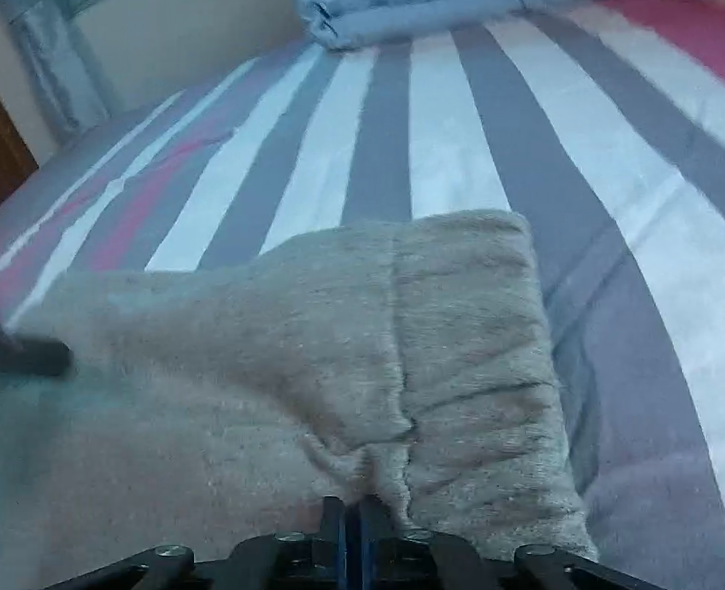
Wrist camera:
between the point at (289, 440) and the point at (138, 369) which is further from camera point at (138, 369)
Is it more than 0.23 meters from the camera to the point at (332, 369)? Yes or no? no
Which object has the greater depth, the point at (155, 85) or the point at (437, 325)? point at (155, 85)
